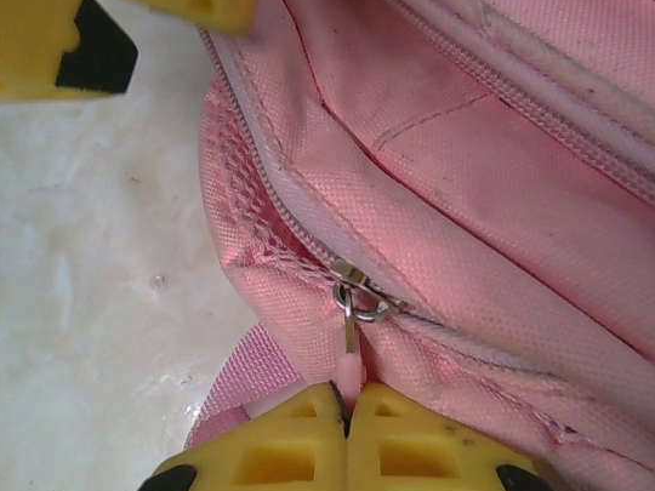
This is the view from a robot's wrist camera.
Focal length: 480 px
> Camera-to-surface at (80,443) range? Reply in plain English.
That's 0.150 m.
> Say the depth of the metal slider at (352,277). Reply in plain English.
Maybe 0.087 m.
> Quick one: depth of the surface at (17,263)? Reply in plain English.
I'd estimate 0.184 m.
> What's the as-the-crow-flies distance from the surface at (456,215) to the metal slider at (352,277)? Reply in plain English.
It's about 0.022 m.
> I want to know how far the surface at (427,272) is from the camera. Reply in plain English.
Maybe 0.076 m.
